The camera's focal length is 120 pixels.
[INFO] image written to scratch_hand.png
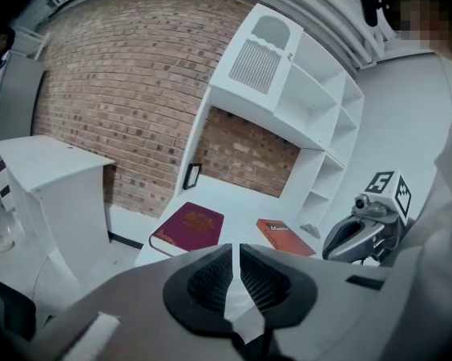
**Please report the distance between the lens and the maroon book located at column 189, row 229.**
Approx. 0.315 metres

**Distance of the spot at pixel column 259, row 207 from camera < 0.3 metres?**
Nope

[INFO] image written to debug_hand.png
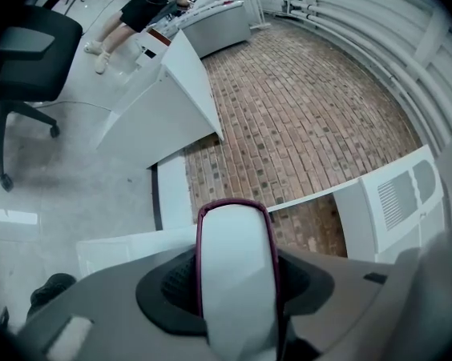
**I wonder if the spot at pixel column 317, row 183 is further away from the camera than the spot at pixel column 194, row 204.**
Nope

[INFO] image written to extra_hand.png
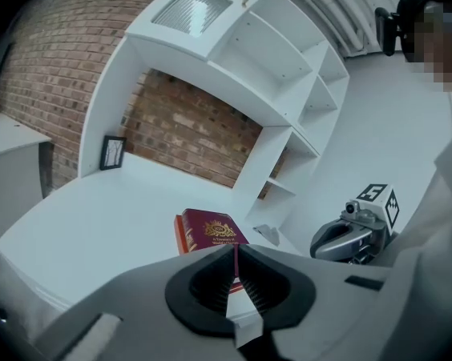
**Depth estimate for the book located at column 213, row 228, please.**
Approx. 0.315 metres

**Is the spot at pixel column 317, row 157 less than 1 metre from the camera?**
Yep

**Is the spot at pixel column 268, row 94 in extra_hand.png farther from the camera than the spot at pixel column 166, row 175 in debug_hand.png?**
Nope

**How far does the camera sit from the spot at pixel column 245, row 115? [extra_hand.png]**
Approx. 0.681 metres

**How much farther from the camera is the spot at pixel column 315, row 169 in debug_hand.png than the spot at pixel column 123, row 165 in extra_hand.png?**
0.112 metres

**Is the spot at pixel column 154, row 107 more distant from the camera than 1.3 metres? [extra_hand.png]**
Nope

